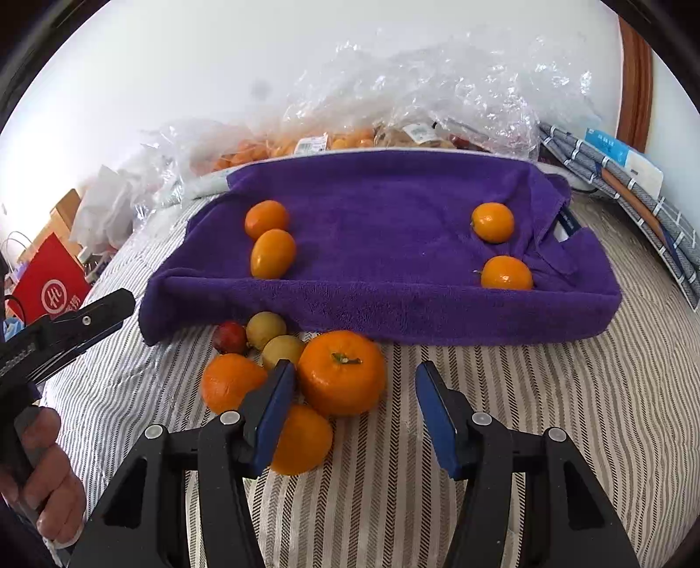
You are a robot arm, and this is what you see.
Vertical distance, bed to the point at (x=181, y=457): 0.067 m
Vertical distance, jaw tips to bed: 0.015 m
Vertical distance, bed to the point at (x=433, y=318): 0.023 m
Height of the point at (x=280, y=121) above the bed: 0.065 m
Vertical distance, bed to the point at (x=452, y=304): 0.032 m
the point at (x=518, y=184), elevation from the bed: 0.023 m
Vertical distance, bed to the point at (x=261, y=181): 0.030 m
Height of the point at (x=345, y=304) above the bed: 0.029 m
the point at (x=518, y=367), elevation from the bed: 0.000 m
